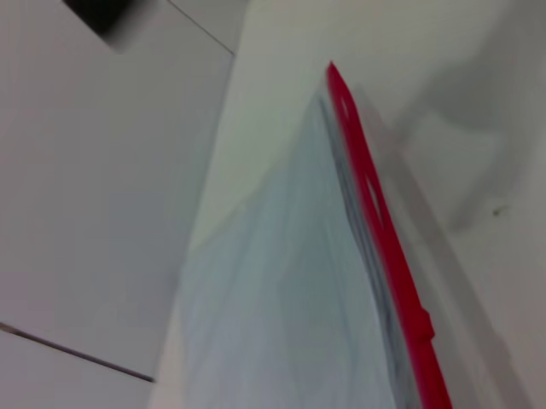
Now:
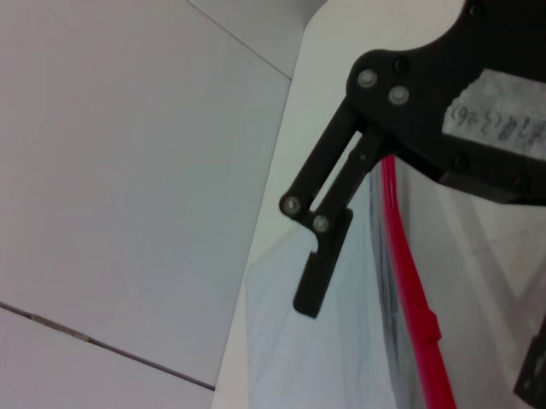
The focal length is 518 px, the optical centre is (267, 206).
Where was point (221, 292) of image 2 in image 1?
[161, 280]
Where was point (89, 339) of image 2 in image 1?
[16, 331]
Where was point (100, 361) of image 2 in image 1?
[26, 354]
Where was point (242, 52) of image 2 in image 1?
[190, 27]
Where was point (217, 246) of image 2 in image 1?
[159, 231]
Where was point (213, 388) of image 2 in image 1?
[151, 380]
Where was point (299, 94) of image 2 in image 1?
[248, 74]
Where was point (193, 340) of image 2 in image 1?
[129, 330]
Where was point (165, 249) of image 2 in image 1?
[101, 234]
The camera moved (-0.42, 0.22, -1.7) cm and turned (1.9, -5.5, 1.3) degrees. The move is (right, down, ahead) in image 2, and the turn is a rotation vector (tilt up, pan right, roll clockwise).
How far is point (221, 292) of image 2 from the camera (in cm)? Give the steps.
Match in image 1: (161, 280)
Lens distortion: small
Corrected for the turn = (161, 280) rotated by (-1.9, 5.5, -1.3) degrees = (213, 298)
Shift in x = 213 - 221 = -8 px, too small to triangulate
Depth ≈ 46.1 cm
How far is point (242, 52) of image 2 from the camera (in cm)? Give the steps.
Match in image 1: (190, 27)
Lens distortion: small
Corrected for the turn = (190, 27) rotated by (-1.9, 5.5, -1.3) degrees = (237, 49)
Shift in x = 237 - 242 = -5 px, too small to triangulate
Depth ≈ 60.6 cm
